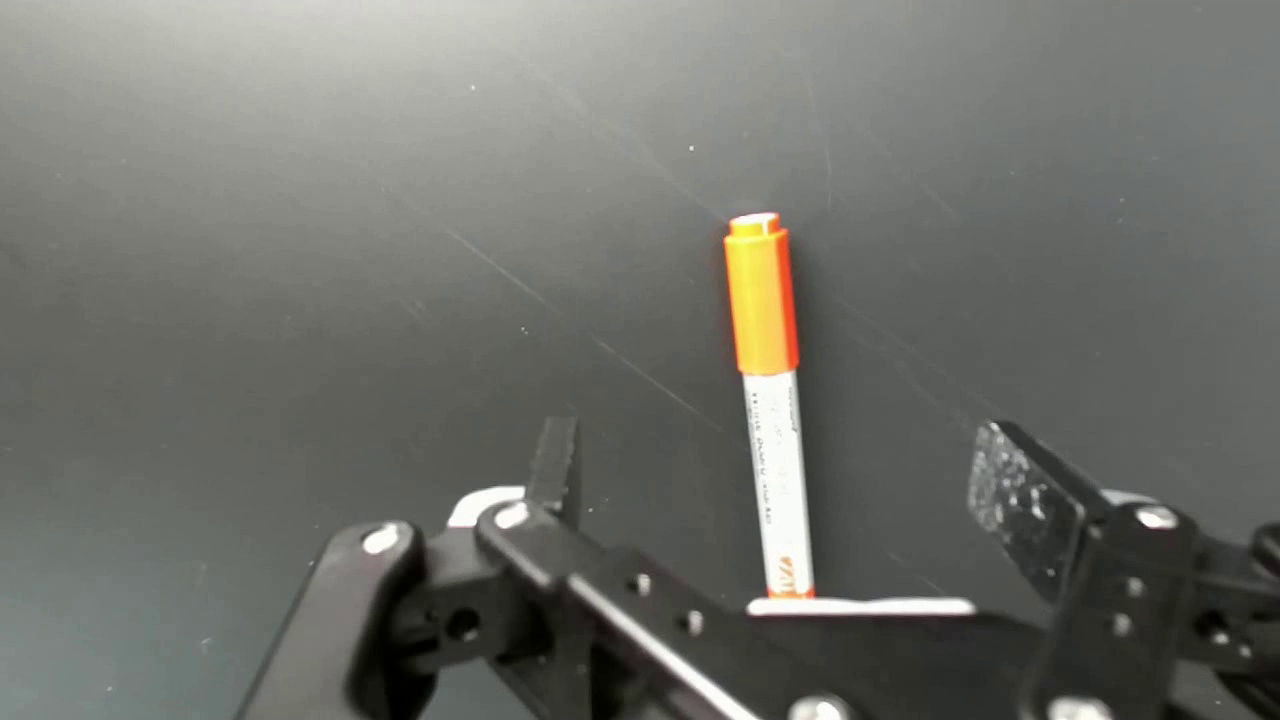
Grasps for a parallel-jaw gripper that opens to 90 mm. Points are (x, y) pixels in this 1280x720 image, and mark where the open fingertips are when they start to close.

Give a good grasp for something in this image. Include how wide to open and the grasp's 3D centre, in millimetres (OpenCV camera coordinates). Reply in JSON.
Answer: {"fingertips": [[715, 422], [830, 411]], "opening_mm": 39, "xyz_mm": [44, 18, 250]}

